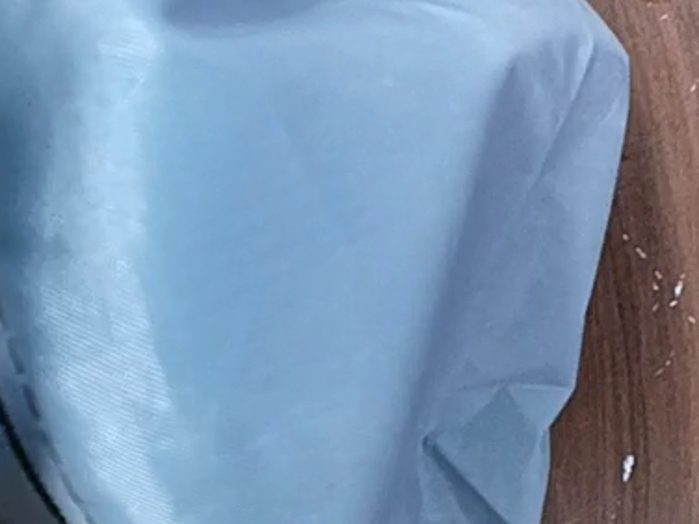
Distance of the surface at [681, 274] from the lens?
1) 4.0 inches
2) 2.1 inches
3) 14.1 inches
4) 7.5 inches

4) 7.5 inches

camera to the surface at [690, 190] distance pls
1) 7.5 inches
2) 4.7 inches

1) 7.5 inches

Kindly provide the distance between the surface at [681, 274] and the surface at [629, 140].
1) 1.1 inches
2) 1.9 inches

2) 1.9 inches

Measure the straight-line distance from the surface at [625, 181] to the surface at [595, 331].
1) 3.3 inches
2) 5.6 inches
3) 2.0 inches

3) 2.0 inches

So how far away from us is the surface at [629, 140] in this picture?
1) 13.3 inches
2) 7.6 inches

2) 7.6 inches

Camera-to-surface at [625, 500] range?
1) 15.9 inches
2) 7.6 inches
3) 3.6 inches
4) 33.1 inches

2) 7.6 inches

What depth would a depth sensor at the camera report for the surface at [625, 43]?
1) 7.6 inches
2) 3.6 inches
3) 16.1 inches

1) 7.6 inches

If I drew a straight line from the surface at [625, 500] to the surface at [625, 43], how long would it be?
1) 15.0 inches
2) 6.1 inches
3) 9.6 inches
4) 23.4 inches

2) 6.1 inches

